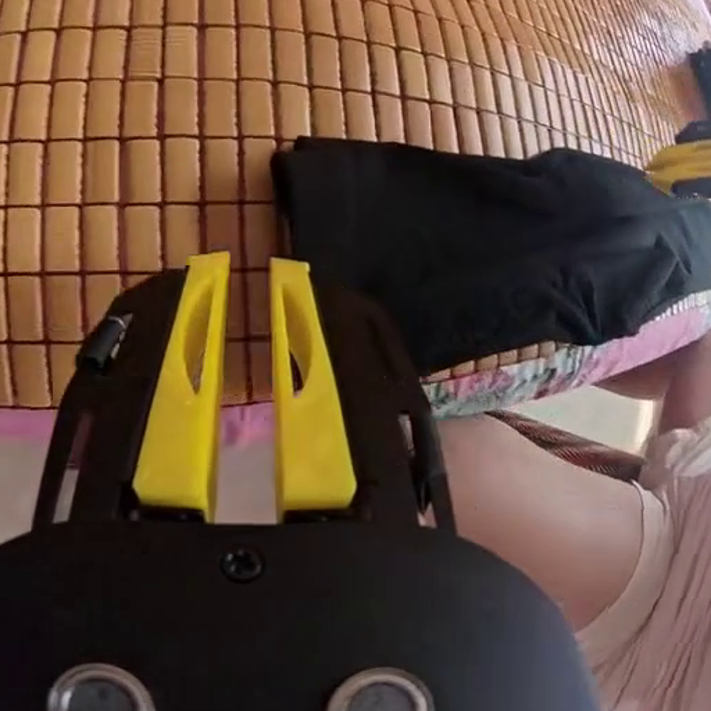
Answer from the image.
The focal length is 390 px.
<question>Depth to the spot at (317,404), please. Give it in cm. Tell me briefly.</question>
<answer>I'd say 8 centimetres.</answer>
<question>Of the spot at (450,49) and the spot at (56,146), which has the smaller depth? Tell me briefly.</question>
<answer>The spot at (56,146), it seems.</answer>
<question>Please report the distance between the lens and the spot at (464,193). Give it in cm. Tell me briefly.</question>
<answer>Maybe 29 centimetres.</answer>
<question>please estimate depth for the spot at (283,179)
Give it in cm. Tell me briefly.</question>
<answer>Looks like 23 centimetres.</answer>
<question>Does the spot at (436,24) sit beyond the 40 centimetres mark from the camera? Write 1 for yes and 0 for no.</question>
<answer>0</answer>
